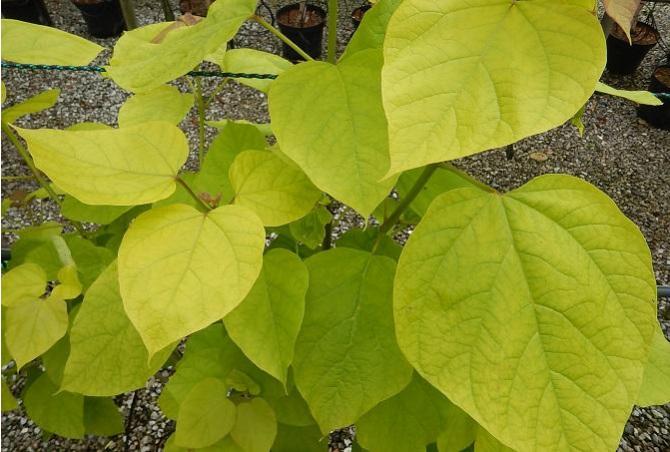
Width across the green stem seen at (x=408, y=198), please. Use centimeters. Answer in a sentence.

Edge to edge, the green stem seen at (x=408, y=198) spans 0.9 cm.

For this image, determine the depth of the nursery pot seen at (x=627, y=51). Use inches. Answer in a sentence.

The nursery pot seen at (x=627, y=51) appears at a camera distance of 141.2 in.

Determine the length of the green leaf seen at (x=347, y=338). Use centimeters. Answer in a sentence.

The estimated length of the green leaf seen at (x=347, y=338) is 18.1 cm.

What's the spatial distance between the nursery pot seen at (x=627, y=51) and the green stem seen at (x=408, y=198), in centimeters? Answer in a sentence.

distance from the nursery pot seen at (x=627, y=51) to the green stem seen at (x=408, y=198) is roughly 293.6 cm

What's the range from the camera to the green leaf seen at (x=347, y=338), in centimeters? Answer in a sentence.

From the lens, the green leaf seen at (x=347, y=338) is about 94.0 cm away.

